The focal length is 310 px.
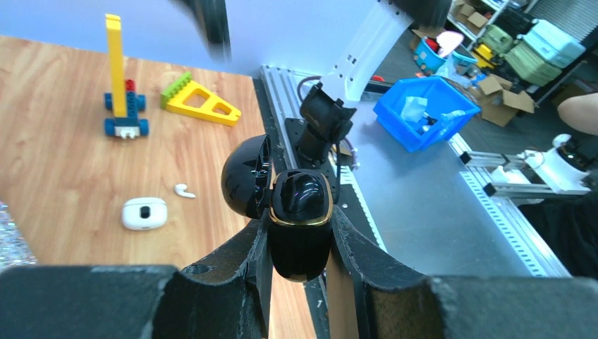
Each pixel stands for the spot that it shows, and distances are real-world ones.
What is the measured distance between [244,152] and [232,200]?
1.7 centimetres

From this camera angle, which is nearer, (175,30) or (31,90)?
(31,90)

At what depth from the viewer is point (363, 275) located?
69 millimetres

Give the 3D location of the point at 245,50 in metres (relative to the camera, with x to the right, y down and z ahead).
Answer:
(-0.145, -0.298, 0.744)

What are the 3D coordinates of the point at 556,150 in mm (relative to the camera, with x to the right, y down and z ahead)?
(720, -64, 861)

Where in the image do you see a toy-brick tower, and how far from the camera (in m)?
(120, 78), 0.427 m

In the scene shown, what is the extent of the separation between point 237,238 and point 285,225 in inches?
0.63

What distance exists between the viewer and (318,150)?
57.7 centimetres

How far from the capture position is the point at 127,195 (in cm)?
42.6

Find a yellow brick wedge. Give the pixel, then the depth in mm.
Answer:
(201,102), 605 mm

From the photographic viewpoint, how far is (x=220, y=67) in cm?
75.9

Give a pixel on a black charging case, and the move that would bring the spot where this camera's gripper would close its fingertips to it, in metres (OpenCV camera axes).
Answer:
[299, 239], offset (0.000, 0.006, -0.045)

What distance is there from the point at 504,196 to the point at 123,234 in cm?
83.0

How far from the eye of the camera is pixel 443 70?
136.90 inches

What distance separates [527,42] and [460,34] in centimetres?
70.0

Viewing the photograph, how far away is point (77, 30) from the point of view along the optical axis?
61.1 cm

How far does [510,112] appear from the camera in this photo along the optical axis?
327.2 cm

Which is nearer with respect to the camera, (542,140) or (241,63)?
(241,63)

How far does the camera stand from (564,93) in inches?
156.81

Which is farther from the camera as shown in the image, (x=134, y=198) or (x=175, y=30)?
(x=175, y=30)
